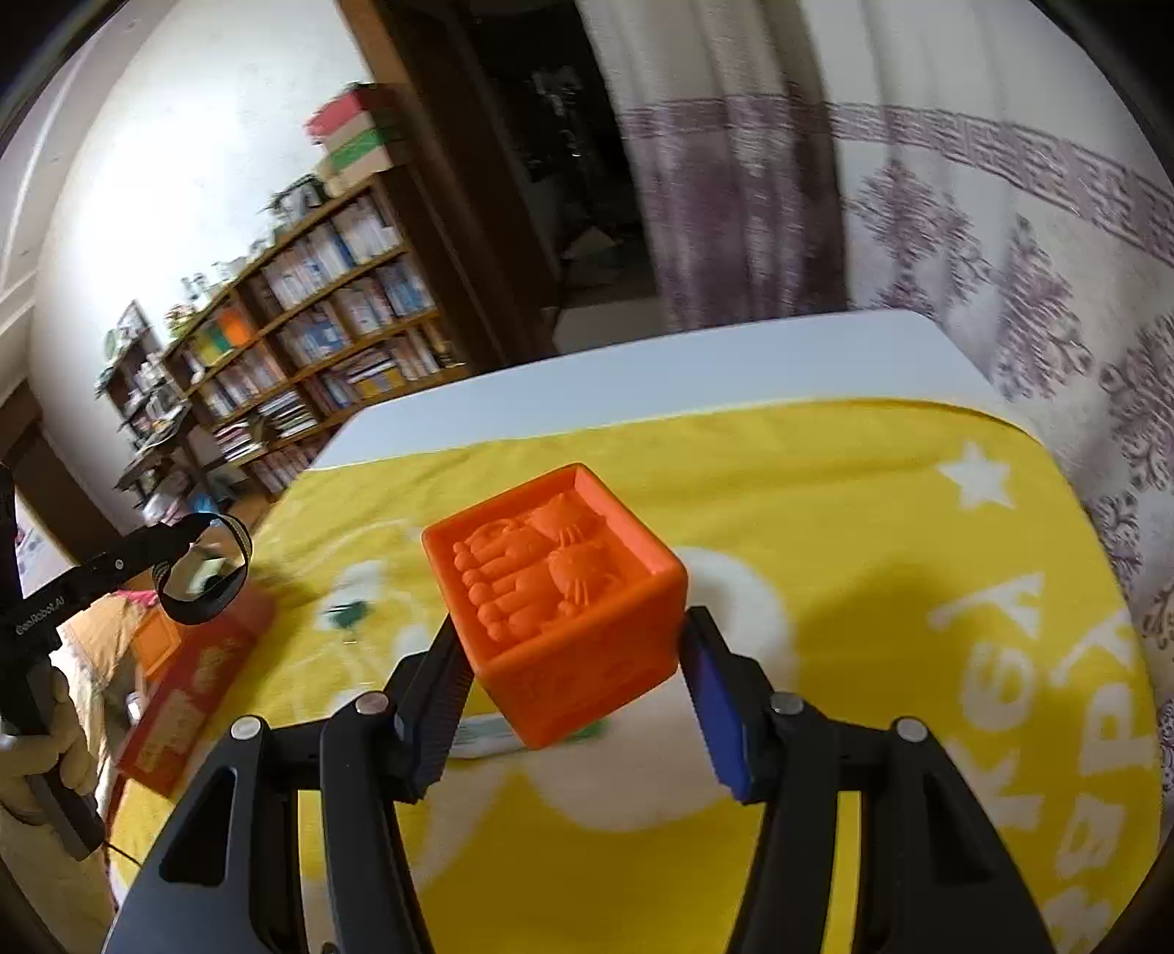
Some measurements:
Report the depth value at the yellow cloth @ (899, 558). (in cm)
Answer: 19.5 cm
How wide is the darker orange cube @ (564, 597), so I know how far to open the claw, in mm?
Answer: 52 mm
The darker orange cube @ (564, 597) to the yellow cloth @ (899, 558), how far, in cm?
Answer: 19.8 cm
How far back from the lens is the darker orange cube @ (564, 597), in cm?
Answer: 10.2 cm
